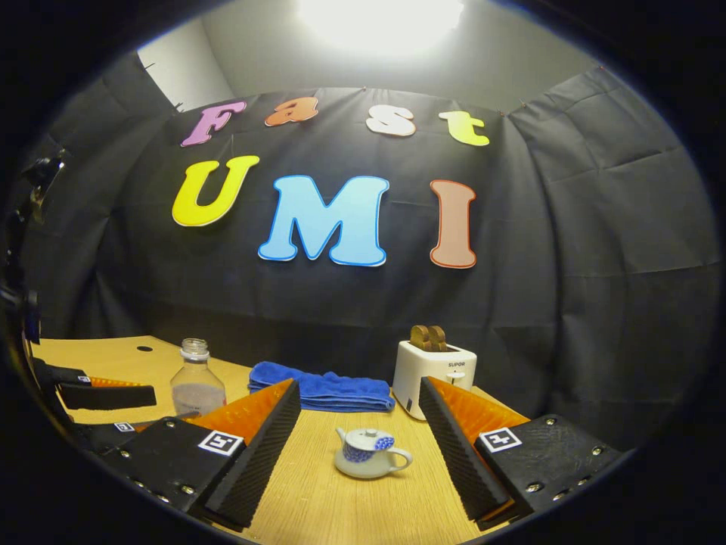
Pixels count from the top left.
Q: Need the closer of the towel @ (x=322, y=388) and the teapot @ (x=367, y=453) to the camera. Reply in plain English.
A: Pretty sure it's the teapot.
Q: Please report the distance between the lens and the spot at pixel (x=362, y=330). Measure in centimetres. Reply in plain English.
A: Approximately 59.6 cm.
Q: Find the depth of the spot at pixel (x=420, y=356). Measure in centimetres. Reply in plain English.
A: About 41.5 cm.
